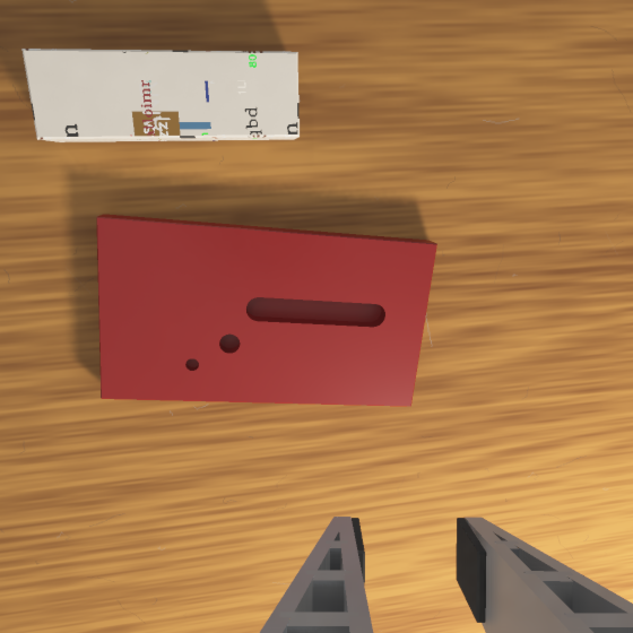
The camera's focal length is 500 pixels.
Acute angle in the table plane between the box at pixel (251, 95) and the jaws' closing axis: 1 degree
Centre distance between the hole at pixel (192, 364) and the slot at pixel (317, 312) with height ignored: 3 in
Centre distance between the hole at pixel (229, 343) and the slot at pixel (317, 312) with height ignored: 2 in
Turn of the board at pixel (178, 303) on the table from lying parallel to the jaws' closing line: 6 degrees
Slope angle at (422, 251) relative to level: 0 degrees
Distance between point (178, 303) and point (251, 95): 4 in
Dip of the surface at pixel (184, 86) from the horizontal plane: 0 degrees
